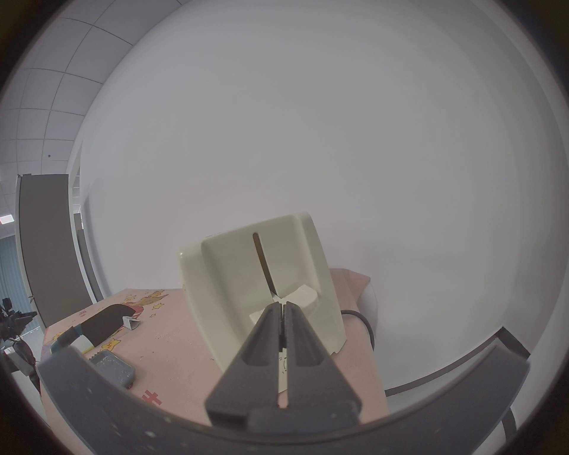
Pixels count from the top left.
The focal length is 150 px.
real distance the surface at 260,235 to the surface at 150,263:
704 millimetres.
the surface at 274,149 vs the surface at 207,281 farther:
The surface at 274,149.
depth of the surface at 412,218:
298 millimetres.
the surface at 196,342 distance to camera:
198 millimetres.
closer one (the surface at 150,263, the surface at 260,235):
The surface at 260,235.
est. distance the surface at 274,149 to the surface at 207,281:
353 millimetres.
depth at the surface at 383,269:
338 millimetres.
